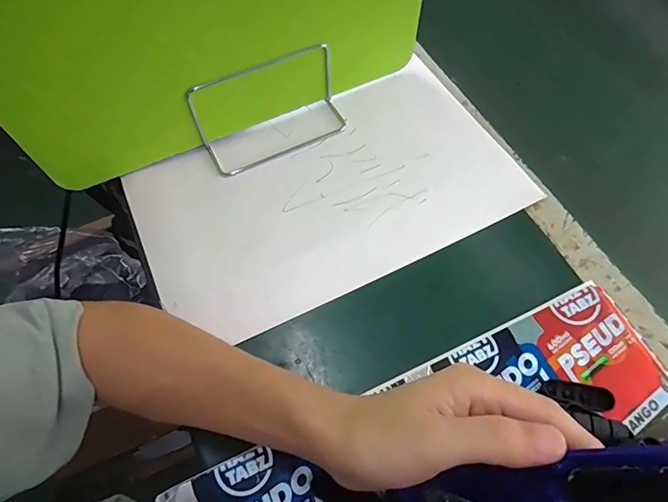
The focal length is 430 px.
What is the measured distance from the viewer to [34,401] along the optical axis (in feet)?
0.875

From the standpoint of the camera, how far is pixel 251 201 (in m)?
0.426

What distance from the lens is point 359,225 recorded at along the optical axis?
409 mm

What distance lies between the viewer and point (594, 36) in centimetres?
61.4

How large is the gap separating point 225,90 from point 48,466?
339mm

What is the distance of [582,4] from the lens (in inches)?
24.24

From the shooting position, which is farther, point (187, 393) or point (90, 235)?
point (90, 235)

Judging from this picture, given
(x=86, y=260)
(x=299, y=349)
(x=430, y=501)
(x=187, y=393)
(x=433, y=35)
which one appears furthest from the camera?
(x=86, y=260)

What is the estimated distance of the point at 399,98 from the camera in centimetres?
49.9

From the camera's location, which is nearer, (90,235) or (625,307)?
(625,307)

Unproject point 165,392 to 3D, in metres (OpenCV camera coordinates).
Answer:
(-0.109, 0.091, 0.278)

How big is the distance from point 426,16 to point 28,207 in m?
1.190

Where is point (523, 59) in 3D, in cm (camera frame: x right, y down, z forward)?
(27.5, -27.8, 62.3)

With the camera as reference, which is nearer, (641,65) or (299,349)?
(299,349)

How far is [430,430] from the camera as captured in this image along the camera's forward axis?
206mm

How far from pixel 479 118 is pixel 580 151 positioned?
0.996 ft

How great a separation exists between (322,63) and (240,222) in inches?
7.17

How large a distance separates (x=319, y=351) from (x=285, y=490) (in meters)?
0.103

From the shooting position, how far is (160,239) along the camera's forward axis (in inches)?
15.91

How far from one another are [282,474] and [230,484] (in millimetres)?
36

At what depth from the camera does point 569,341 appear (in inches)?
13.45

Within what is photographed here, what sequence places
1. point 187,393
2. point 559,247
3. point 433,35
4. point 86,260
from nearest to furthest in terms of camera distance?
point 187,393 → point 559,247 → point 433,35 → point 86,260

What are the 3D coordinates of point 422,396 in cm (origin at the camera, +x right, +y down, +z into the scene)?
(4.5, 7.4, 21.9)
